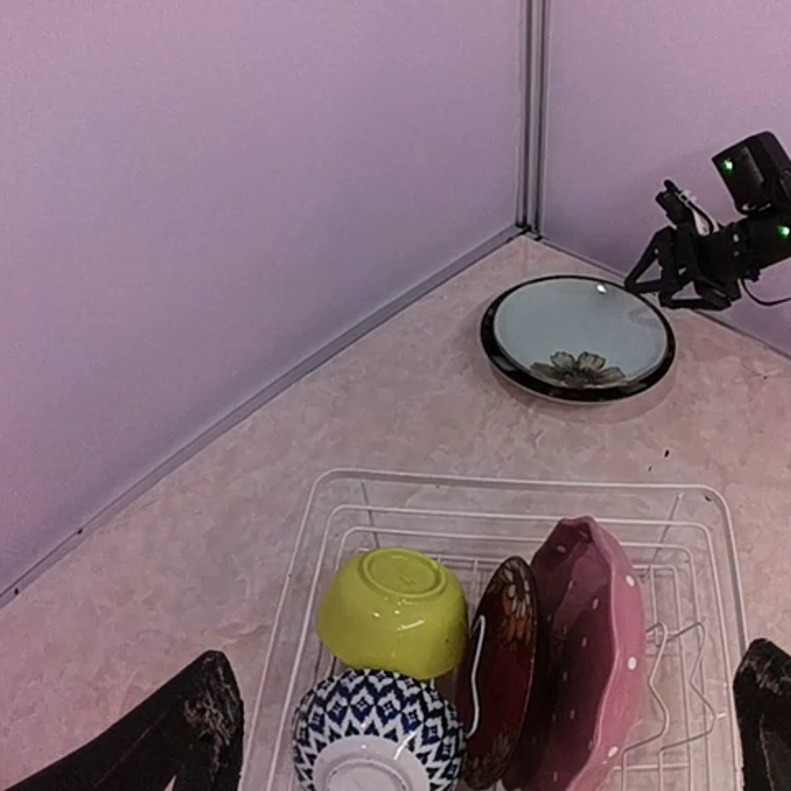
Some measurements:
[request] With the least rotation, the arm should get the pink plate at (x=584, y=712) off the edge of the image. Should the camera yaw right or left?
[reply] left
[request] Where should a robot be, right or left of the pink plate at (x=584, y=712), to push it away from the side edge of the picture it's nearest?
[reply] right
